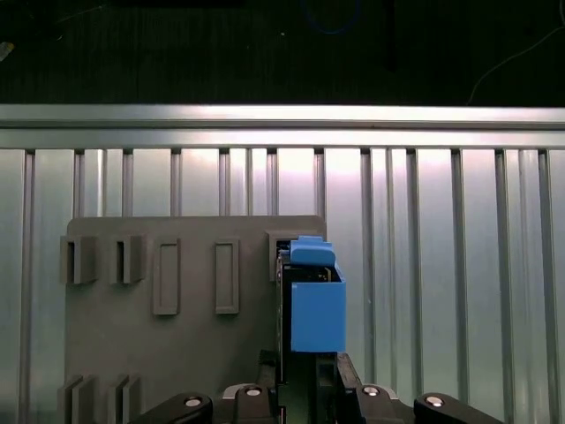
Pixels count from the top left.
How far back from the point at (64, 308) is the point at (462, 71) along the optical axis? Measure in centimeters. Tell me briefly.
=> Around 89.8 centimetres deeper.
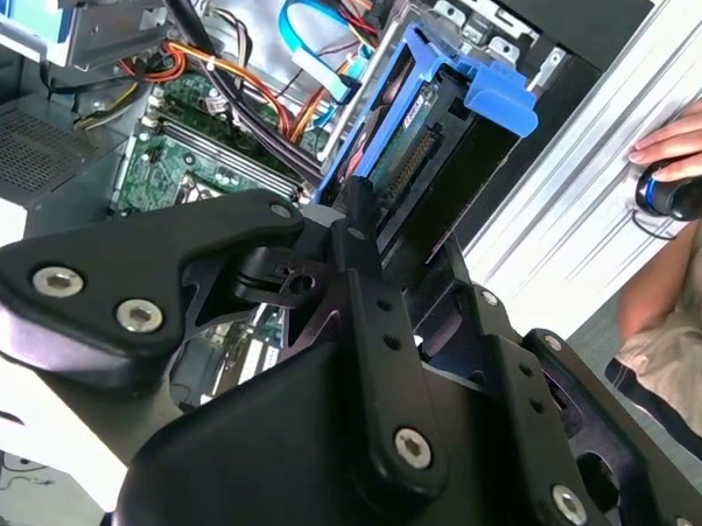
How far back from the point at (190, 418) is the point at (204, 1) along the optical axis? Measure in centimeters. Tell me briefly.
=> Around 25.7 centimetres deeper.
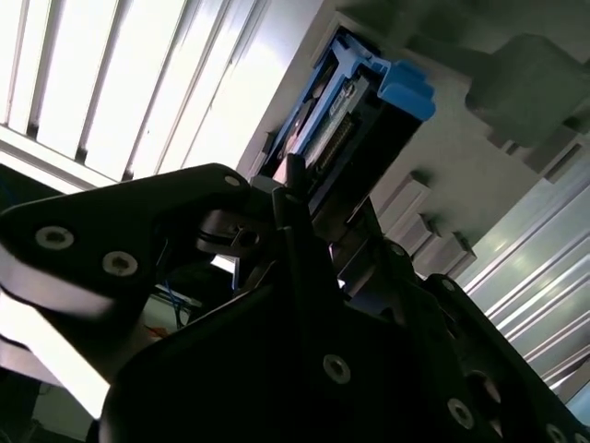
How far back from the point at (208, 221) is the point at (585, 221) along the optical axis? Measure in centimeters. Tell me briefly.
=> Around 19.4 centimetres deeper.
